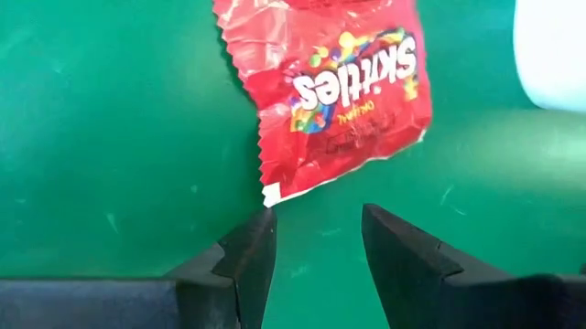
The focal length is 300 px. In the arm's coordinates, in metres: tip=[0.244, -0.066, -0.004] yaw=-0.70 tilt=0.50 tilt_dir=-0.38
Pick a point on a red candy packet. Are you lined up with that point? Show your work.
Red candy packet: at (328, 54)
Going straight down, the gripper lands at: (308, 210)
Offset right in the picture ≈ 0.004 m
Offset up in the picture ≈ 0.059 m
Picture right, in the arm's axes = (cos(yaw), sin(yaw)) = (cos(-0.70), sin(-0.70)) = (0.765, -0.644)
Picture up, in the arm's axes = (-sin(yaw), cos(yaw)) = (0.644, 0.765)
Move = offset right × picture right + offset up × picture up = 0.004 × (0.765, -0.644) + 0.059 × (0.644, 0.765) = (0.041, 0.043) m
New position = tip + move = (0.244, -0.066) + (0.041, 0.043) = (0.285, -0.023) m
Distance to move = √(0.041² + 0.043²) = 0.059 m
Lined up (within 0.02 m)? 0.059 ≥ 0.02, so no
